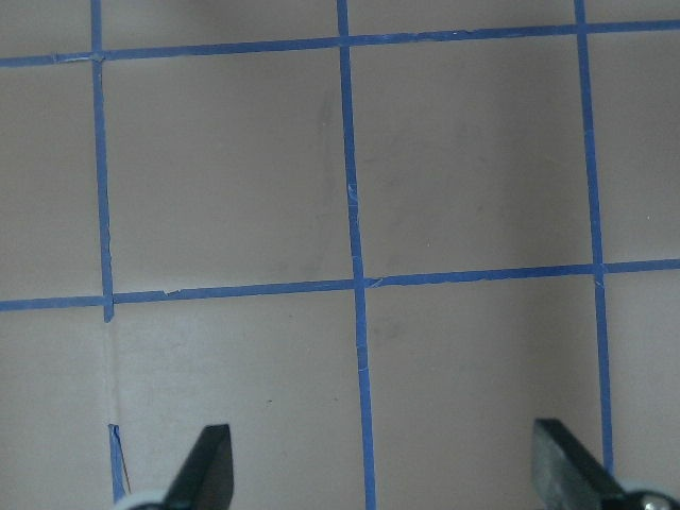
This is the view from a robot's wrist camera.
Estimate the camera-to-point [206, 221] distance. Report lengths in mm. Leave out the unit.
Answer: 484
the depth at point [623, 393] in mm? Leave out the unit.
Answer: 490
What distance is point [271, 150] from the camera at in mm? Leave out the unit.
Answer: 486
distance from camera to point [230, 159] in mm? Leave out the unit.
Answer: 485
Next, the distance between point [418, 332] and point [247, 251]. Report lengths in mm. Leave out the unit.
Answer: 186
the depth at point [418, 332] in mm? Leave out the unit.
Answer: 487
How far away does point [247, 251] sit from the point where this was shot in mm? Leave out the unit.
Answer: 485
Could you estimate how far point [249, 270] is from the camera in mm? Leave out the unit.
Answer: 485
